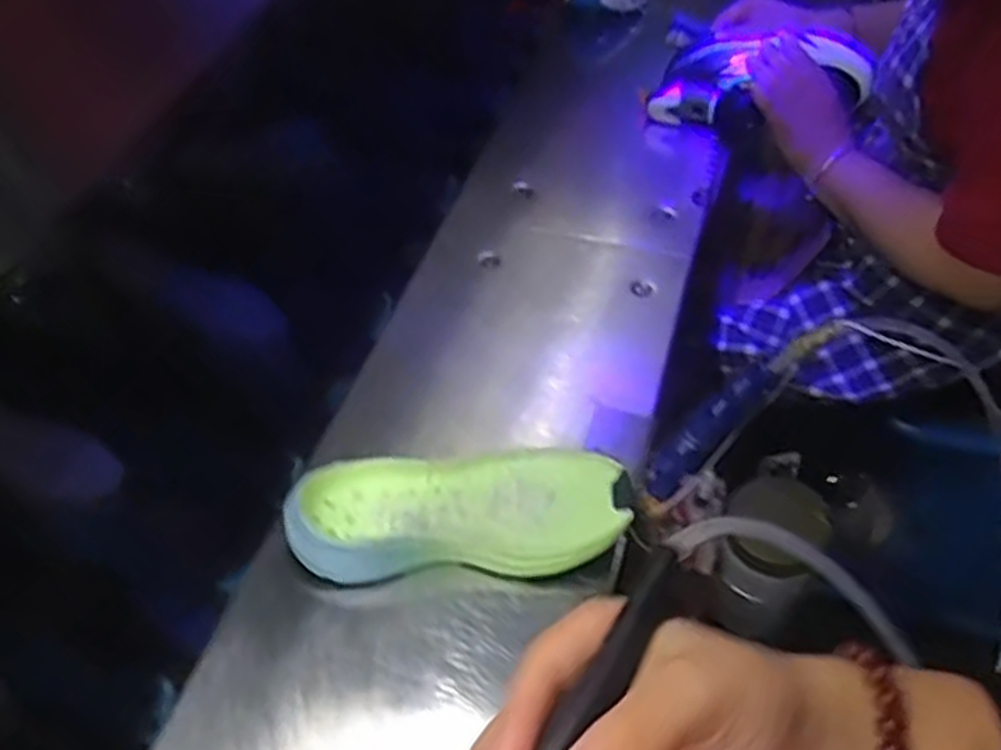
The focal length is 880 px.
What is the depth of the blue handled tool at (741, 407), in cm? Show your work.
Edge pixels: (829, 323), (657, 501)
Actual size across the view ≈ 15.8 cm
Size in pixels = sqrt((829 - 657)^2 + (501 - 323)^2) = 248 px
Depth = focal length * actual size / size in pixels = 880 * 15.8 / 248 = 56.1 cm
